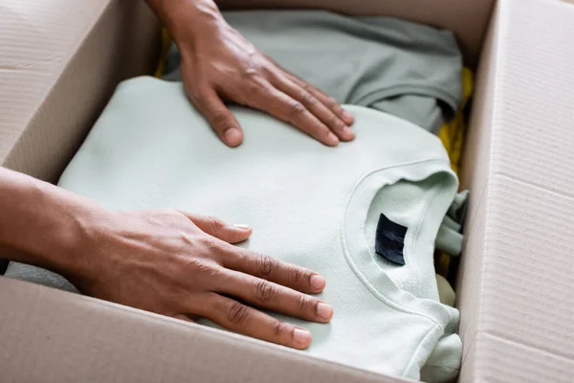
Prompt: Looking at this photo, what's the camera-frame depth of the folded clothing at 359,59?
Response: 86.3 cm

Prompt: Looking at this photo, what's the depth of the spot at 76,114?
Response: 78.2 cm

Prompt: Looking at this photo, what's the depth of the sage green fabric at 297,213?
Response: 71.0 cm

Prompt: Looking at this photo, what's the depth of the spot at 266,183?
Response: 73.0 cm

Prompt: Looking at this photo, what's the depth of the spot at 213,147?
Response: 75.9 cm

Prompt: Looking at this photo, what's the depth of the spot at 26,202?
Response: 63.4 cm

